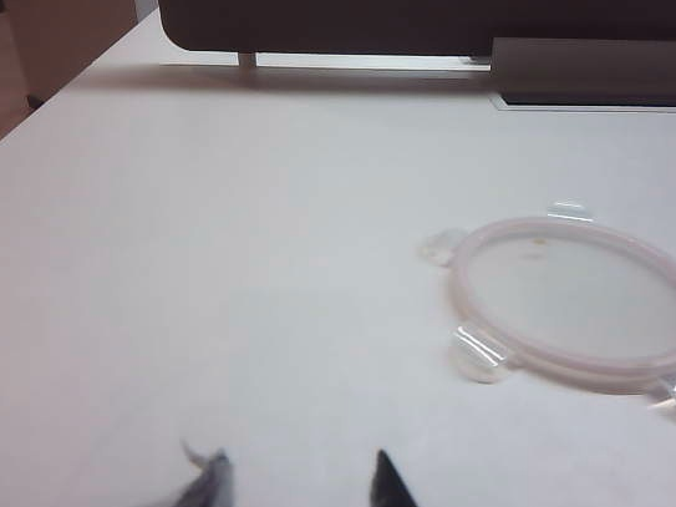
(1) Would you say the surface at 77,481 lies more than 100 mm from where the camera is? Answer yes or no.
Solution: Yes.
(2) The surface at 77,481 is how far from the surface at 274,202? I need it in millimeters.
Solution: 255 mm.
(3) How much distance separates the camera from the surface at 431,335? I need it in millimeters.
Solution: 324 mm.
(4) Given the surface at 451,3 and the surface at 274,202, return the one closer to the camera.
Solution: The surface at 274,202.
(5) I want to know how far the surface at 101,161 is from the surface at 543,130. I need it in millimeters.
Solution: 437 mm.
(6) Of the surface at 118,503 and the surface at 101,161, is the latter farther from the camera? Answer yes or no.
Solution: Yes.
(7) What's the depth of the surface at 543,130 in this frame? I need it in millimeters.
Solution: 591 mm.
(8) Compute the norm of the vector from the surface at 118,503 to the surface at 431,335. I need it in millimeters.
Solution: 176 mm.
